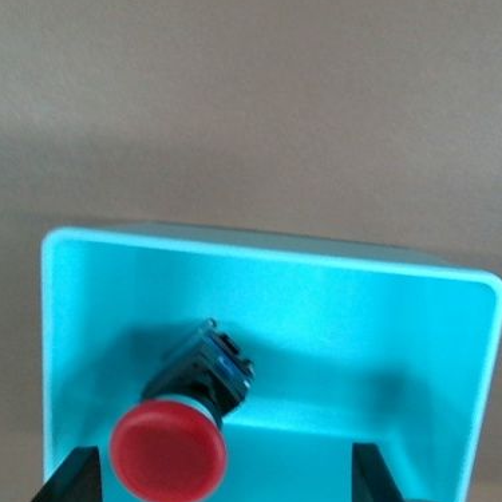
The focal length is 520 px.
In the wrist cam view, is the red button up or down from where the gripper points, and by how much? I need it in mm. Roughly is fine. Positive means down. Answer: -6
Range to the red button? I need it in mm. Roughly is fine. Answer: 161
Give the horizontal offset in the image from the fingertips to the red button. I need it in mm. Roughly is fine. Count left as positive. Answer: 18
